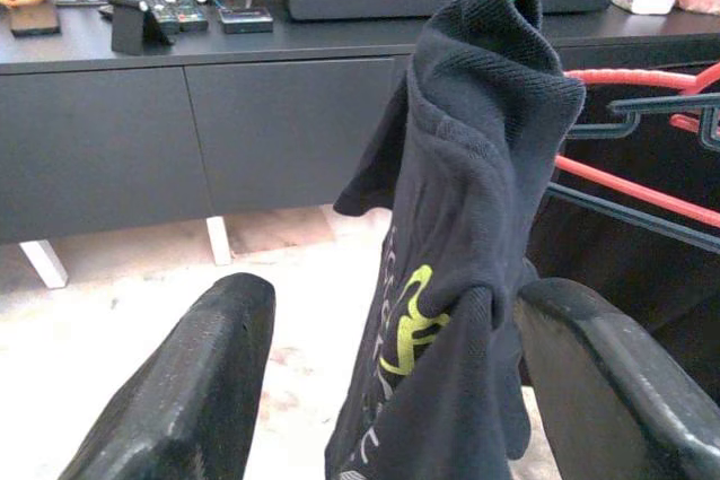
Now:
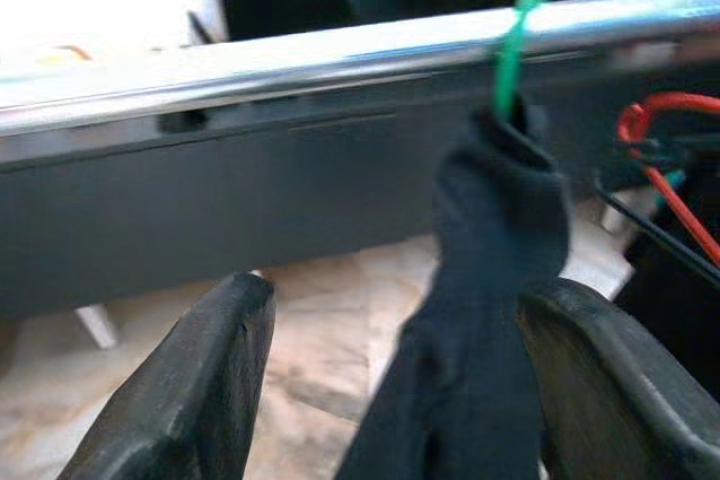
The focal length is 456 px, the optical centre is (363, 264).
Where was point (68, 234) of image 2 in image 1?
[8, 159]
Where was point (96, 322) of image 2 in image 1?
[41, 259]
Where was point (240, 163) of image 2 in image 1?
[206, 97]
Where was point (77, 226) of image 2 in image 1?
[19, 151]
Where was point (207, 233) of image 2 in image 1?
[166, 171]
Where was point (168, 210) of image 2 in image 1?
[124, 143]
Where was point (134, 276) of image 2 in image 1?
[85, 212]
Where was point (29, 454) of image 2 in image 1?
out of view
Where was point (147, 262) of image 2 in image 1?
[99, 198]
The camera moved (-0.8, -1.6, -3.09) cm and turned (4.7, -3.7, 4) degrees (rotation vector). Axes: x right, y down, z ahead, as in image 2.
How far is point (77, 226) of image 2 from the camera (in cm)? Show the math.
Same point in image 1: (19, 151)
Lens distortion: small
Corrected for the turn = (19, 151) rotated by (-4.7, 3.7, -4) degrees = (62, 216)
Disparity in x = 62 - 77 = -15 px
Pixels from centre = 62 - 363 = -301 px
Depth = (focal length * move right - pixels from centre * move ahead) / disparity = (456 * (-0.8) - (-301) * (-3.09)) / (-15) = (-364.8 - 930.09) / (-15) = -1294.89 / (-15) = 86.3 cm
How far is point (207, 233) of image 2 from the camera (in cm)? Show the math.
Same point in image 1: (166, 171)
Lens distortion: small
Corrected for the turn = (166, 171) rotated by (-4.7, 3.7, -4) degrees = (198, 224)
Disparity in x = 198 - 207 = -9 px, too small to triangulate
Estimated depth ≈ 92.2 cm
